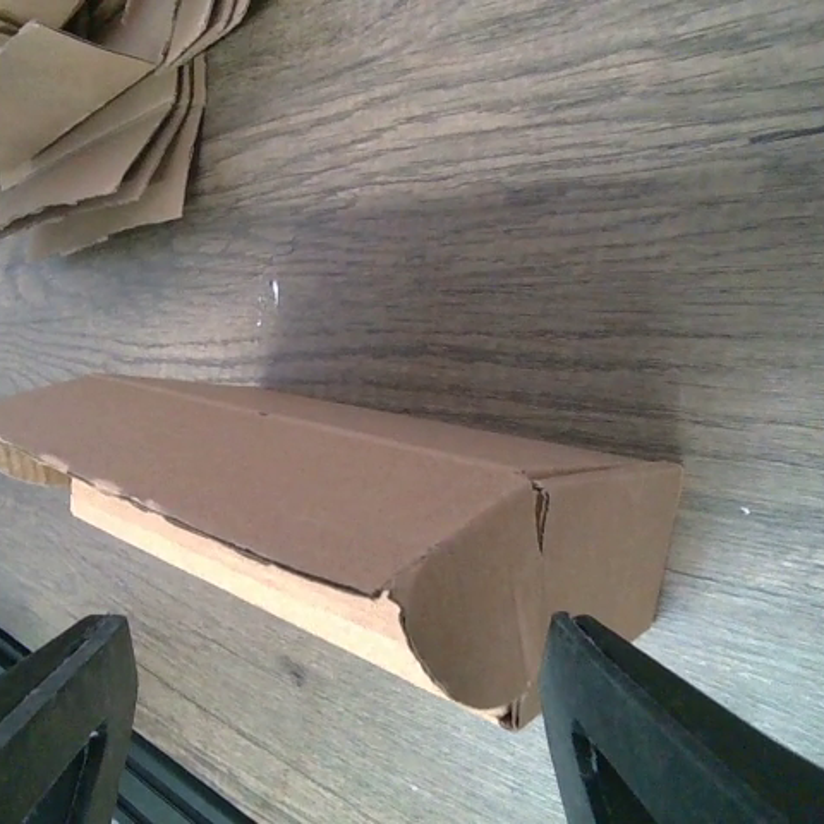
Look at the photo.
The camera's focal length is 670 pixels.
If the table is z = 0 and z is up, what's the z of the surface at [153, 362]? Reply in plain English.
Its height is 0.0 cm.

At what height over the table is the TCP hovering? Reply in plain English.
I'd estimate 14.4 cm.

